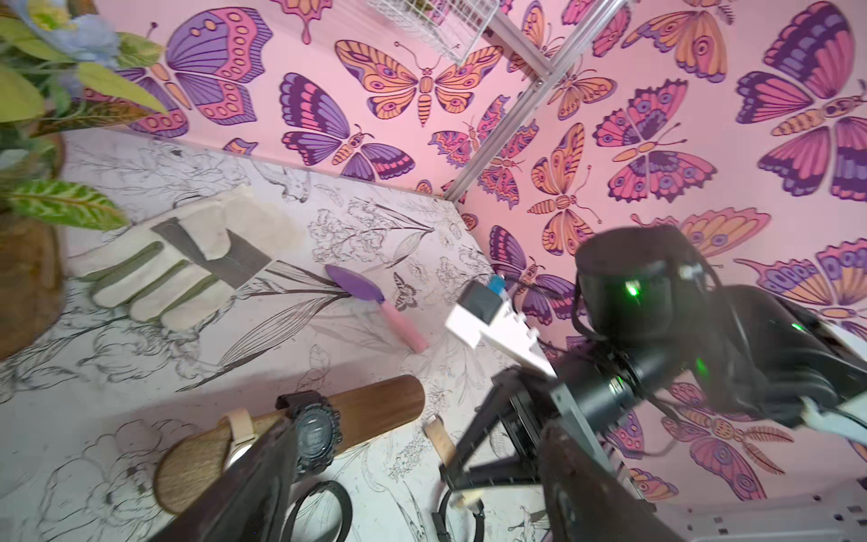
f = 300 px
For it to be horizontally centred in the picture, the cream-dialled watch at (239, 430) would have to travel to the right.
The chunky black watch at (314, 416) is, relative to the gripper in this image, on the left.
